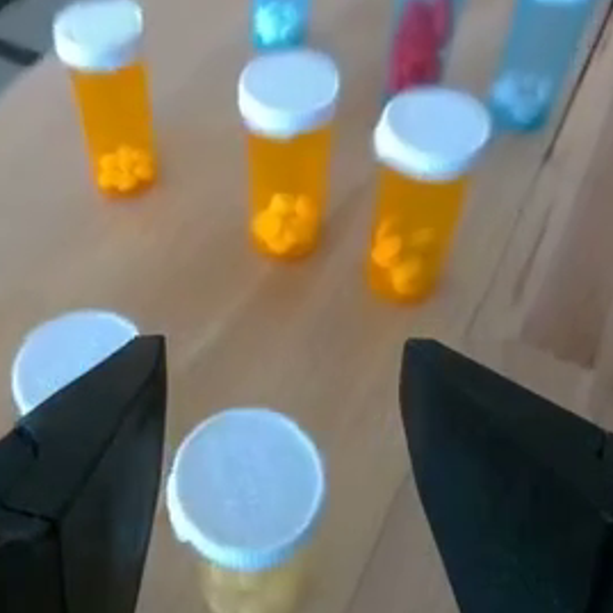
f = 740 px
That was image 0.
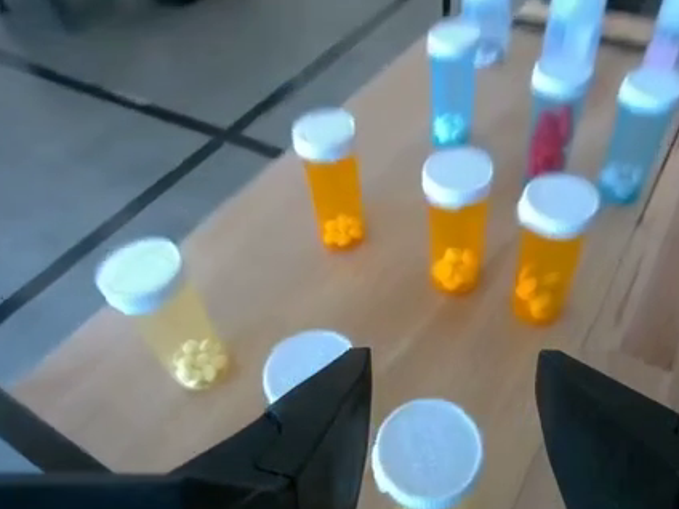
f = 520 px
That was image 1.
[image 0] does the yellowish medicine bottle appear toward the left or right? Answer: right
